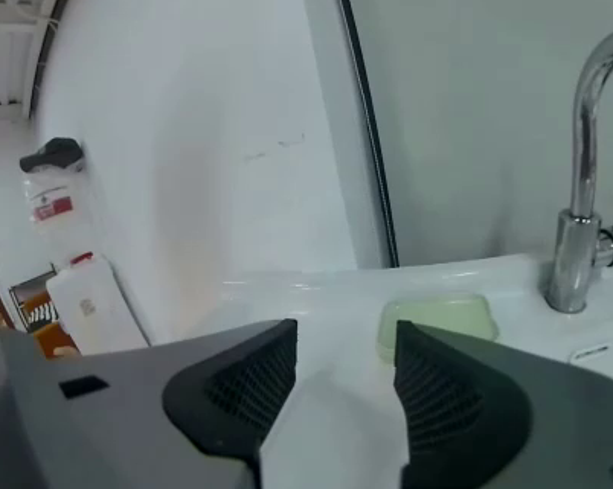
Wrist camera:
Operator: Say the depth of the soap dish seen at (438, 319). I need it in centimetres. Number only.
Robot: 22.6
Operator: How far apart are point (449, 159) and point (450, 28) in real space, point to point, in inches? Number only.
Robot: 9.2
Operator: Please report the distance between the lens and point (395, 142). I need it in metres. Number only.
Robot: 0.353
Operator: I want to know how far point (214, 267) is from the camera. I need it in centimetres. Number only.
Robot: 47.5
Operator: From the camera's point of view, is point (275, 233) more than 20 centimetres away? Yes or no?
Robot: yes
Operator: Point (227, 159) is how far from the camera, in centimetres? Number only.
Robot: 35.8
